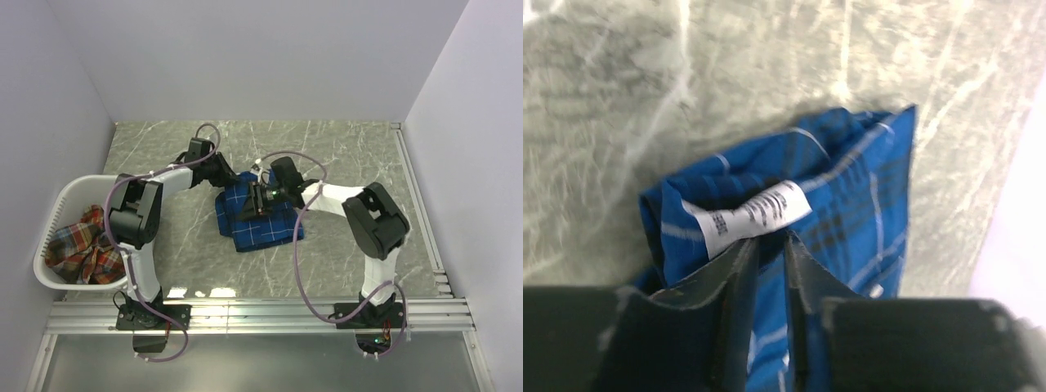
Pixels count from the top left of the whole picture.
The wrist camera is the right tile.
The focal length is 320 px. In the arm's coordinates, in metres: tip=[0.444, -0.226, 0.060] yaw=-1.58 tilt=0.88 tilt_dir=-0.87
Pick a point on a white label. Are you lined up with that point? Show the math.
White label: pixel (756, 214)
Where the gripper would land if lowered vertically: (767, 234)
Error right in the image ≈ -0.005 m
Error up in the image ≈ 0.011 m
Image right, in the arm's axes = (cos(yaw), sin(yaw)) = (cos(-1.58), sin(-1.58)) = (-0.009, -1.000)
Image up, in the arm's axes = (-sin(yaw), cos(yaw)) = (1.000, -0.009)
Move = error right × image right + error up × image up = -0.005 × (-0.009, -1.000) + 0.011 × (1.000, -0.009) = (0.011, 0.005) m
Target = tip + move = (0.444, -0.226) + (0.011, 0.005) = (0.455, -0.221) m
Distance to move = √(0.011² + 0.005²) = 0.012 m
Lined up (within 0.02 m)? 0.012 < 0.02, so yes
